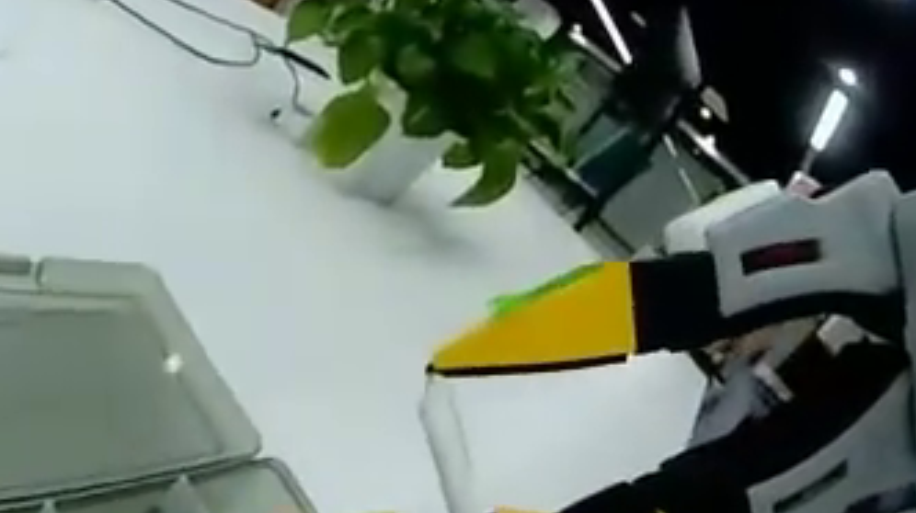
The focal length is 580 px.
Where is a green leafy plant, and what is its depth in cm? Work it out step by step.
Position in the image: (478, 81)
Edge pixels: (313, 148), (528, 30)
Apparent size = sqrt((528 - 313)^2 + (148 - 30)^2) = 245 px
True size: about 26.3 cm
Depth = focal length * true size / apparent size = 580 * 26.3 / 245 = 62.3 cm
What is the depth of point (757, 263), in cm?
12.3
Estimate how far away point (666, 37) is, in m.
1.915
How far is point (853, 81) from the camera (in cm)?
330.1
